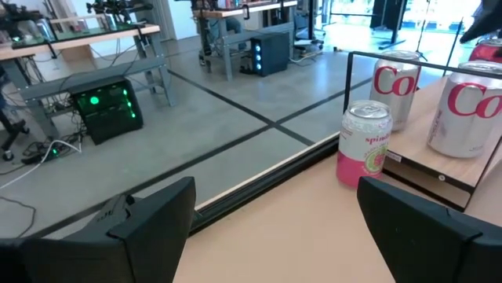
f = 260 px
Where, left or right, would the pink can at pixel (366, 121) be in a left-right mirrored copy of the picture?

Left

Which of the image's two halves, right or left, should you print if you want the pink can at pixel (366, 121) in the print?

Right

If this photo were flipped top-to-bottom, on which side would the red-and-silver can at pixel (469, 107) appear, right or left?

Right

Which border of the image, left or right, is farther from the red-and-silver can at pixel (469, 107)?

Left

